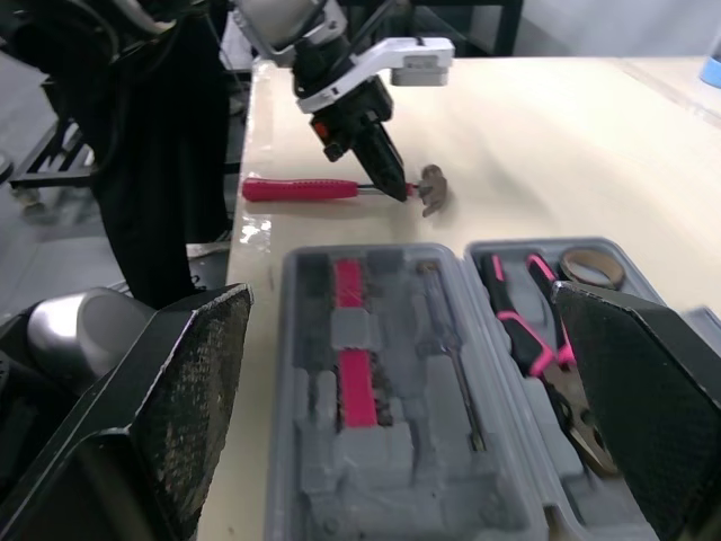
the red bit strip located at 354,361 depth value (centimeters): 24.3
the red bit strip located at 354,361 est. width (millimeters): 15
